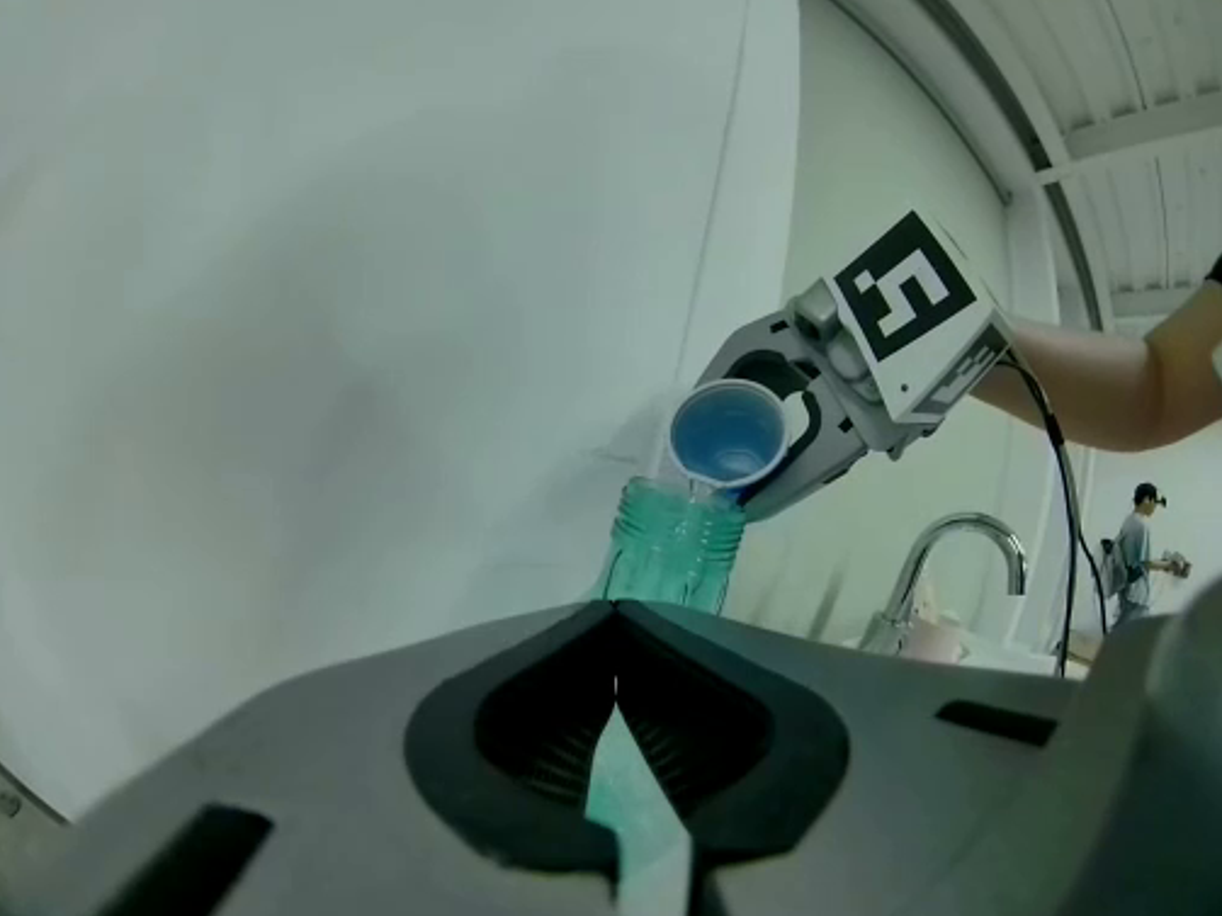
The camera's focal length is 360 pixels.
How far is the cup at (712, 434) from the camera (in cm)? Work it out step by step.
Physical size: about 7.2 cm
Endpoints: (669, 434), (785, 434)
Size in pixels = 785 - 669 = 116 px
Depth = focal length * physical size / size in pixels = 360 * 7.2 / 116 = 22.3 cm
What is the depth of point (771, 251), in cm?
32.8
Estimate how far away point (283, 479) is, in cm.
20.6
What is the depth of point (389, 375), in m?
0.229
